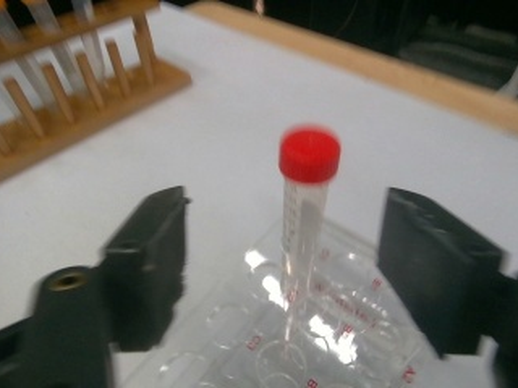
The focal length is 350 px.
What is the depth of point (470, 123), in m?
0.324
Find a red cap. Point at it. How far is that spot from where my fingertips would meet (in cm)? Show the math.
Where the fingertips would meet: pixel (276, 214), depth ≈ 11.2 cm
Red cap: pixel (309, 146), depth ≈ 11.8 cm
Forward = object depth - fingertip depth = 11.8 - 11.2 = 0.6 cm
Right of the fingertips ≈ 1.2 cm
Down from the fingertips ≈ -2.2 cm
Total distance = sqrt(forward^2 + right^2 + down^2) = sqrt(0.6^2 + 1.2^2 + (-2.2)^2) = 2.6 cm
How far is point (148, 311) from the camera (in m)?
0.069
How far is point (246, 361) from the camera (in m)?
0.191
